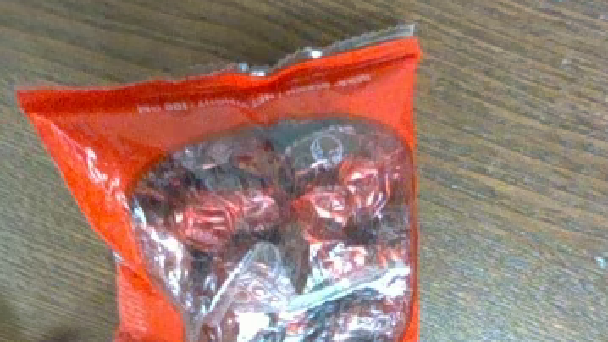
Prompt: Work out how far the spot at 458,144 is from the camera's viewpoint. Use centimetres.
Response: Around 18.2 centimetres.

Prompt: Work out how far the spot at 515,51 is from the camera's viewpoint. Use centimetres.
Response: Around 18.1 centimetres.

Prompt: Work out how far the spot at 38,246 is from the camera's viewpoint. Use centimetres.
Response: Around 17.3 centimetres.

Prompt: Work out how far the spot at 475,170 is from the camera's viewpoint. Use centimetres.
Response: Around 18.3 centimetres.

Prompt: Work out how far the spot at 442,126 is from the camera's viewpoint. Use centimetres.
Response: Around 18.1 centimetres.

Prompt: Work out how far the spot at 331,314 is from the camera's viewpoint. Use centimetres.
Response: Around 10.7 centimetres.

